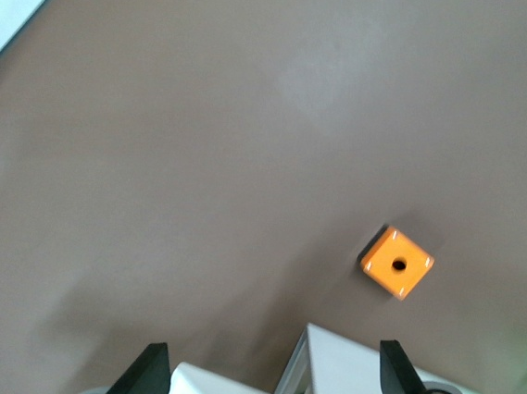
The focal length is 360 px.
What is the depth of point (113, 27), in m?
0.529
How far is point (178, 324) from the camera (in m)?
0.601
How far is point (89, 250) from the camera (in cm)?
58.1
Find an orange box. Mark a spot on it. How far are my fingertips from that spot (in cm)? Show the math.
Where the fingertips would meet: pixel (275, 348), depth ≈ 16.4 cm
Orange box: pixel (392, 258), depth ≈ 51.9 cm
Forward = object depth - fingertip depth = 51.9 - 16.4 = 35.5 cm
Right of the fingertips ≈ 14.6 cm
Down from the fingertips ≈ -0.1 cm
Total distance = sqrt(forward^2 + right^2 + down^2) = sqrt(35.5^2 + 14.6^2 + (-0.1)^2) = 38.4 cm
